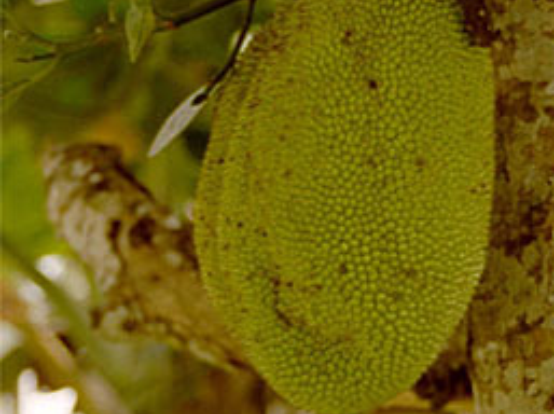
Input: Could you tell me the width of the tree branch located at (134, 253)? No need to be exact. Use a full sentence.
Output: The span of the tree branch located at (134, 253) from edge to edge is 0.1 m.
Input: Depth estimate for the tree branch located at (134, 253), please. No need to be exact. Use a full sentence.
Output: The tree branch located at (134, 253) is at a depth of 1.7 m.
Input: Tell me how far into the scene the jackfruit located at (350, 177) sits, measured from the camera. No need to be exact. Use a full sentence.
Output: Measured from the camera, the jackfruit located at (350, 177) is 1.3 m away.
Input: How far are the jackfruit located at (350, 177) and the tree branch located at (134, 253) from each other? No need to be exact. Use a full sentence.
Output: The 3D distance between the jackfruit located at (350, 177) and the tree branch located at (134, 253) comes to 0.4 m.
